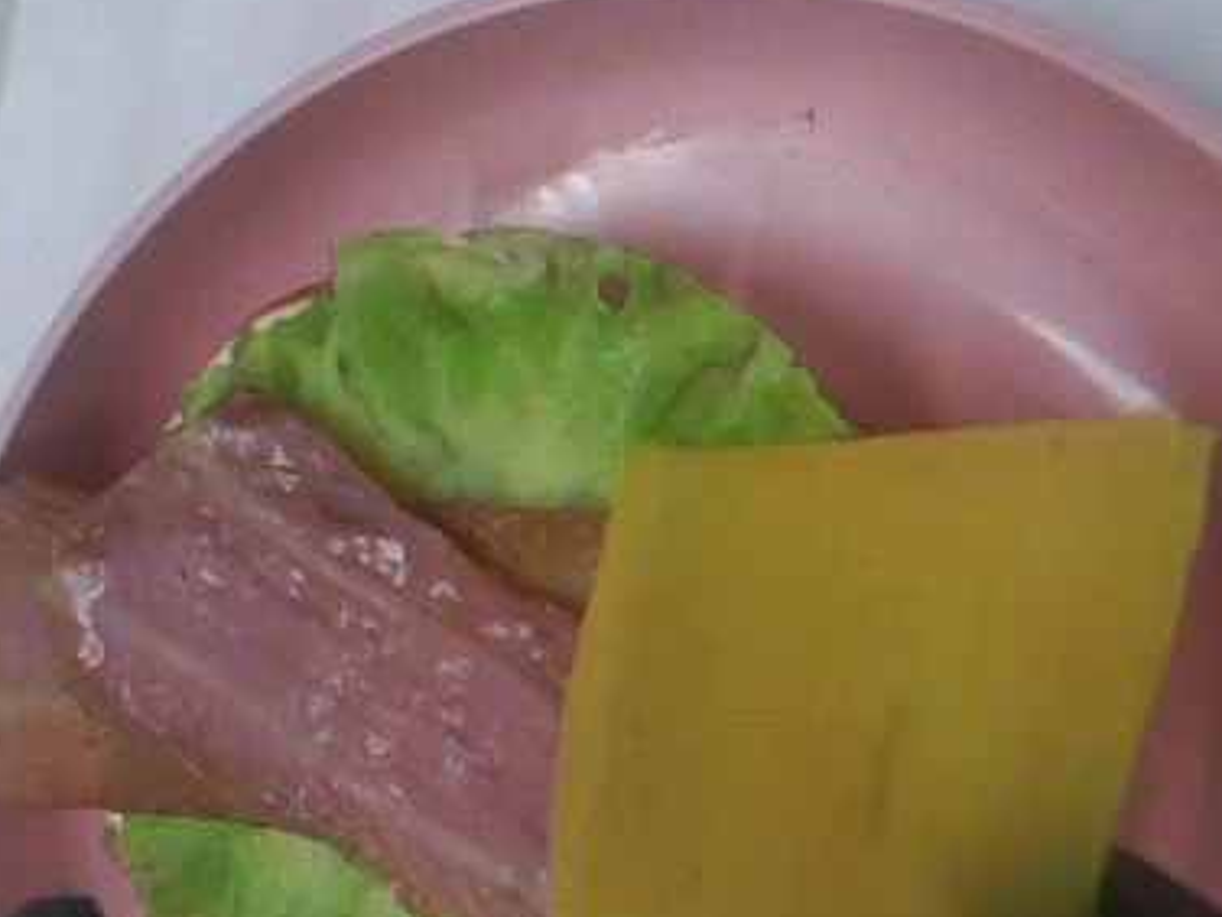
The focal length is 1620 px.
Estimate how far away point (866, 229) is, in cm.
20.8
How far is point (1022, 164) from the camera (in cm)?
19.4
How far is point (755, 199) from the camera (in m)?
0.214
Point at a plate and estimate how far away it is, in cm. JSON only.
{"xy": [983, 222], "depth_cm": 20.1}
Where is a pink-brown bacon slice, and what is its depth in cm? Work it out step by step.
Pixel: (281, 625)
Edge pixels: (276, 824), (466, 560)
Apparent size = sqrt((466 - 276)^2 + (824 - 560)^2) = 325 px
True size: about 4.4 cm
Depth = focal length * true size / apparent size = 1620 * 4.4 / 325 = 21.9 cm
